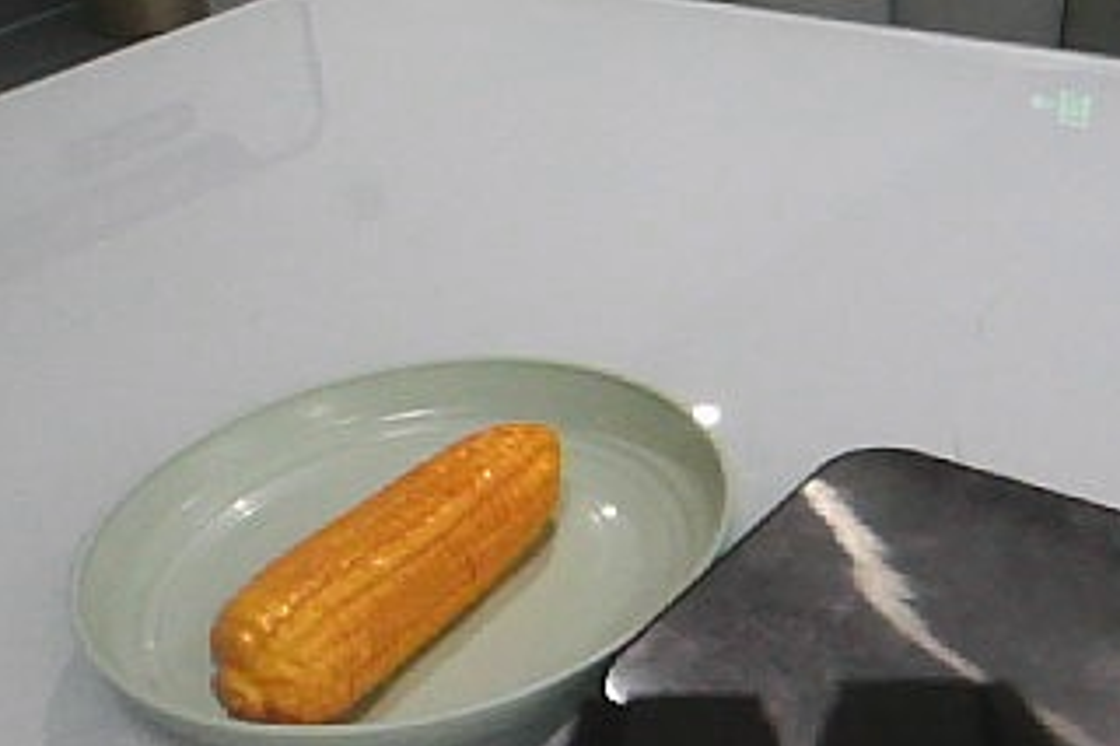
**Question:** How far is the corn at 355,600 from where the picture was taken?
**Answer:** 47.0 cm

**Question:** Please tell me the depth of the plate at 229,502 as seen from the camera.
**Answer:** 57.4 cm

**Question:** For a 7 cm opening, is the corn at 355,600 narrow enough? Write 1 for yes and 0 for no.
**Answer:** 1

